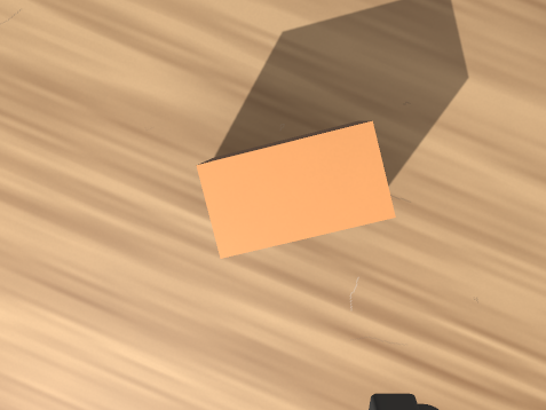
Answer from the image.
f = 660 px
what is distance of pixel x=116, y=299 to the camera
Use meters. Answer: From the lens, pixel x=116, y=299 is about 0.226 meters away.
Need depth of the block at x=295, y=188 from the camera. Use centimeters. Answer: Looking through the camera, the block at x=295, y=188 is about 18.0 centimeters away.
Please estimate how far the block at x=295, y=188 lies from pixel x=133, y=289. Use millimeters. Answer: A straight line from the block at x=295, y=188 to pixel x=133, y=289 would be 78 millimeters long.
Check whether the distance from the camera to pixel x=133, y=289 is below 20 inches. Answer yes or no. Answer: Yes
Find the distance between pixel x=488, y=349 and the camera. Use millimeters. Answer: The camera is separated from pixel x=488, y=349 by 223 millimeters.
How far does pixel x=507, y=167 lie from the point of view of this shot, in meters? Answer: Pixel x=507, y=167 sits 0.215 meters from the camera.
